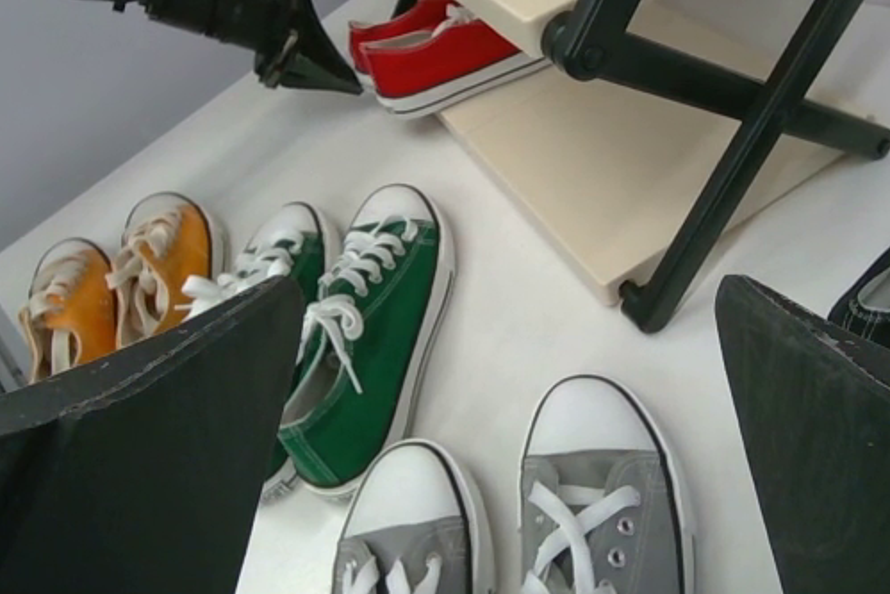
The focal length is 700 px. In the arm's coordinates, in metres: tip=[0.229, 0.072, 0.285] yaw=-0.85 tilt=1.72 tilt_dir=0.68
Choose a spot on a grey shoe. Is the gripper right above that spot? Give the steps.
Grey shoe: at (605, 521)
Spot straight below the gripper: below the image
Error right in the image ≈ -0.012 m
Error up in the image ≈ 0.045 m
Image right, in the arm's axes = (cos(yaw), sin(yaw)) = (cos(-0.85), sin(-0.85)) = (0.660, -0.751)
Image up, in the arm's axes = (-sin(yaw), cos(yaw)) = (0.751, 0.660)
Move = error right × image right + error up × image up = -0.012 × (0.660, -0.751) + 0.045 × (0.751, 0.660) = (0.026, 0.039) m
Goal = tip + move = (0.229, 0.072) + (0.026, 0.039) = (0.255, 0.111) m
Distance to move = √(0.026² + 0.039²) = 0.047 m
Lined up (within 0.02 m)? 0.047 ≥ 0.02, so no
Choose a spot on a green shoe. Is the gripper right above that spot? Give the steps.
Green shoe: at (384, 295)
Spot straight below the gripper: below the image
Error right in the image ≈ -0.150 m
Error up in the image ≈ 0.217 m
Image right, in the arm's axes = (cos(yaw), sin(yaw)) = (cos(-0.85), sin(-0.85)) = (0.660, -0.751)
Image up, in the arm's axes = (-sin(yaw), cos(yaw)) = (0.751, 0.660)
Move = error right × image right + error up × image up = -0.150 × (0.660, -0.751) + 0.217 × (0.751, 0.660) = (0.064, 0.256) m
Goal = tip + move = (0.229, 0.072) + (0.064, 0.256) = (0.293, 0.328) m
Distance to move = √(0.064² + 0.256²) = 0.264 m
Lined up (within 0.02 m)? 0.264 ≥ 0.02, so no
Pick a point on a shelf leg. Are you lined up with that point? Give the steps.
Shelf leg: at (650, 304)
Spot straight below the gripper: below the image
Error right in the image ≈ 0.025 m
Error up in the image ≈ 0.189 m
Image right, in the arm's axes = (cos(yaw), sin(yaw)) = (cos(-0.85), sin(-0.85)) = (0.660, -0.751)
Image up, in the arm's axes = (-sin(yaw), cos(yaw)) = (0.751, 0.660)
Move = error right × image right + error up × image up = 0.025 × (0.660, -0.751) + 0.189 × (0.751, 0.660) = (0.158, 0.106) m
Goal = tip + move = (0.229, 0.072) + (0.158, 0.106) = (0.387, 0.178) m
Distance to move = √(0.158² + 0.106²) = 0.190 m
Lined up (within 0.02 m)? 0.190 ≥ 0.02, so no
